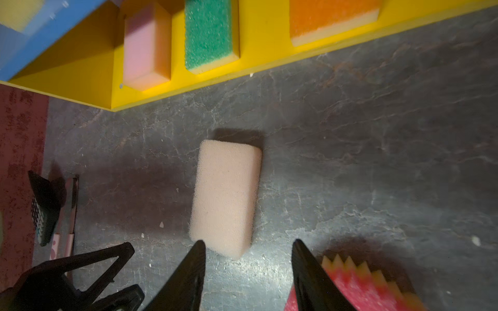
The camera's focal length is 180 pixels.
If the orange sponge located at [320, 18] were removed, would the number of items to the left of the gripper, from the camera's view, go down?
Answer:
no
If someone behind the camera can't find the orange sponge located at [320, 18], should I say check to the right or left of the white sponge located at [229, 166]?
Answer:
right
